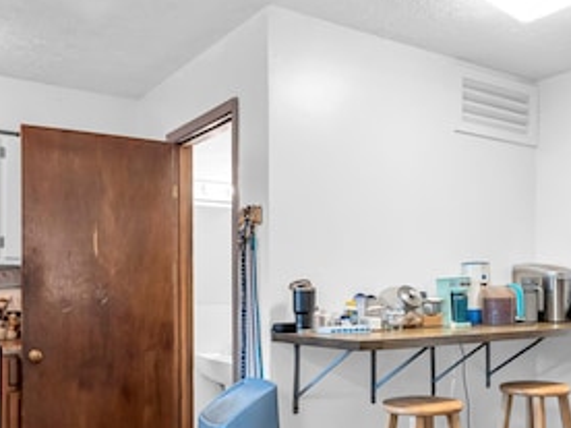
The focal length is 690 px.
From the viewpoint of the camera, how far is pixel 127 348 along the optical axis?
4.03m

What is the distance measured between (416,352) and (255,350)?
905 millimetres

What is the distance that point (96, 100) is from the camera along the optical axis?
4.92 m

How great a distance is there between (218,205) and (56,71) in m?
1.23

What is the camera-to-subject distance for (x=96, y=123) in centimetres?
491

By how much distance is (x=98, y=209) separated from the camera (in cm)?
406

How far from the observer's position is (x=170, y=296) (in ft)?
13.7

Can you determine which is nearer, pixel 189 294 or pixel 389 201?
pixel 389 201

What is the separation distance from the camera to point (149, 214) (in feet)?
13.8

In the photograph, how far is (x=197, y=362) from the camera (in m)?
4.17

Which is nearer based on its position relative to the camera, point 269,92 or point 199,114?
point 269,92

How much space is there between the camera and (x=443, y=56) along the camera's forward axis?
154 inches

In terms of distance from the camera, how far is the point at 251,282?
3276mm

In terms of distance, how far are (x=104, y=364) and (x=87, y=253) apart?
636 millimetres

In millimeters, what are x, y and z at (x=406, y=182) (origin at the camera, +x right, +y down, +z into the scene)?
(654, -157, 3678)

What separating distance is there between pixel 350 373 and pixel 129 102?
8.79ft

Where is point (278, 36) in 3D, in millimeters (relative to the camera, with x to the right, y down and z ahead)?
(-18, -804, 3359)

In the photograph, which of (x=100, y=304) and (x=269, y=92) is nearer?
(x=269, y=92)

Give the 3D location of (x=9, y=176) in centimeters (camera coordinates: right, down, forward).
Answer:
(-166, -20, 447)

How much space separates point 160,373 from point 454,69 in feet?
8.04

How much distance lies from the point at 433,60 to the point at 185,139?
1492 mm
